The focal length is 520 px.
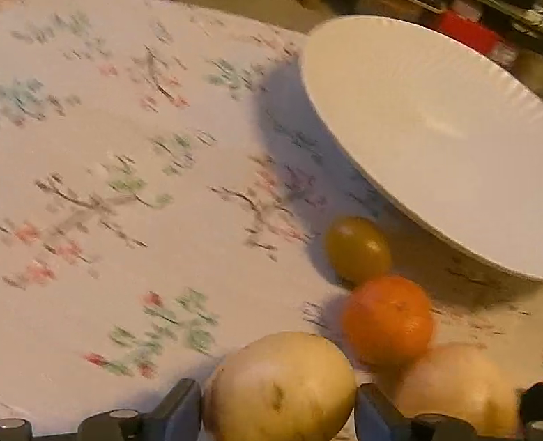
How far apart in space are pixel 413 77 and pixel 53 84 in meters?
0.228

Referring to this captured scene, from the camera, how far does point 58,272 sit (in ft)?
0.645

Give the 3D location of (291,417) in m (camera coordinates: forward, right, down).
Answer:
(0.127, 0.005, 0.051)

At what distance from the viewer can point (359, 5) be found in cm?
110.7

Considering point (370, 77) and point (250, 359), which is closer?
point (250, 359)

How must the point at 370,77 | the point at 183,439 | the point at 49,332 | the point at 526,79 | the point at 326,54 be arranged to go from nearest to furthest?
the point at 183,439 < the point at 49,332 < the point at 326,54 < the point at 370,77 < the point at 526,79

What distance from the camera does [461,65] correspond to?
0.349 meters

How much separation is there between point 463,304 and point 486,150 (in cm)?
13.0

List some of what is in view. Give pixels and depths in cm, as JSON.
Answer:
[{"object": "table", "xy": [28, 215], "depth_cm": 20.8}, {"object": "pale yellow fruit", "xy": [281, 401], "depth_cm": 12.8}, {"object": "empty white bowl", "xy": [454, 159], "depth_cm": 32.0}]

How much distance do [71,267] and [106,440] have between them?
125 millimetres

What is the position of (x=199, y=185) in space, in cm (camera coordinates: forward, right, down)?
(24.7, -3.4, -1.7)

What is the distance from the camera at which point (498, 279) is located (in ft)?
0.880

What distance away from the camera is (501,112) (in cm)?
34.2

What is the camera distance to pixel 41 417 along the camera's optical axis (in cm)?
15.9

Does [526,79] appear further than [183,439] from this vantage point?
Yes

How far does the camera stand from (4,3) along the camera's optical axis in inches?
11.84

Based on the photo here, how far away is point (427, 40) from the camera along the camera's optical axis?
0.343 metres

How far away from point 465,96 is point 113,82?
0.772 ft
